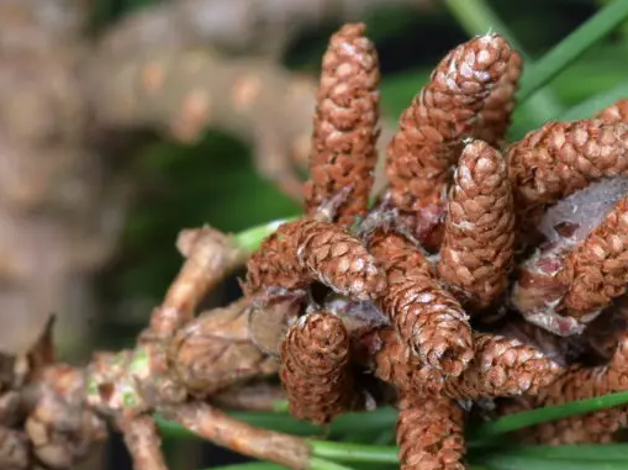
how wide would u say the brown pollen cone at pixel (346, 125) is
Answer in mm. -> Approx. 5 mm.
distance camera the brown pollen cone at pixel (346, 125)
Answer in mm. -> Approx. 110 mm.
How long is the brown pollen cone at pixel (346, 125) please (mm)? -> Approx. 14 mm.
